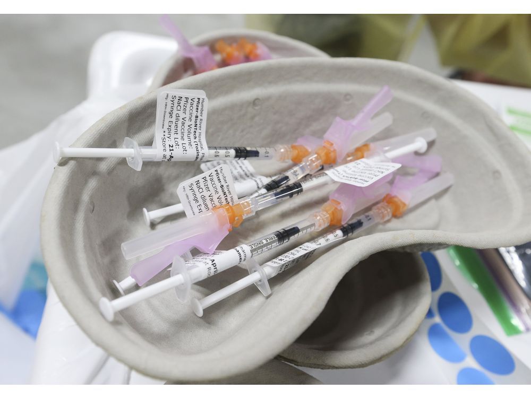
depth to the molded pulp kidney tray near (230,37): 35.4 cm
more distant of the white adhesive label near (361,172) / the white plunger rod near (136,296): The white adhesive label
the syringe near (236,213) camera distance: 23.9 cm
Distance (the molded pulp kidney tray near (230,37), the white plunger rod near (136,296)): 21.3 cm
